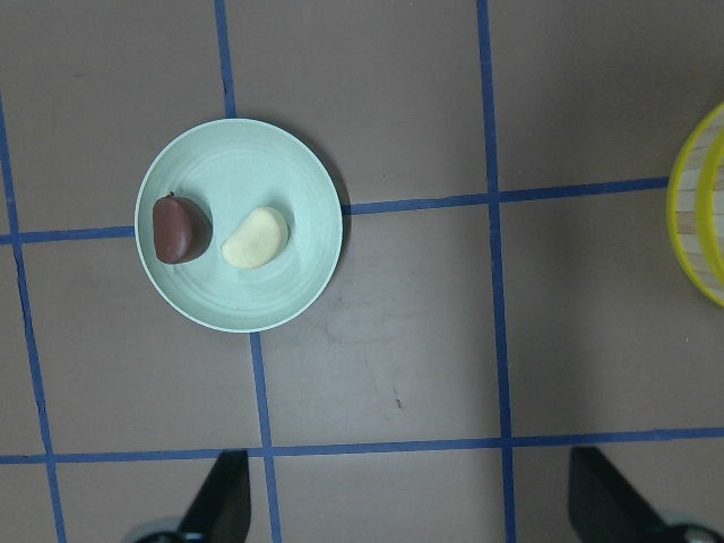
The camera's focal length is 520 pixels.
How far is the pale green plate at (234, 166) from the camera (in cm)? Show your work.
Actual span ≈ 20.0 cm
Opposite edges: (229, 119), (247, 331)
Apparent span = sqrt((247 - 229)^2 + (331 - 119)^2) = 213 px
Distance from the camera = focal length * actual span / apparent span = 520 * 20.0 / 213 = 48.8 cm
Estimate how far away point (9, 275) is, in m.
0.55
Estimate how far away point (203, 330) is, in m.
0.53
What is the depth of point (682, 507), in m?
0.51
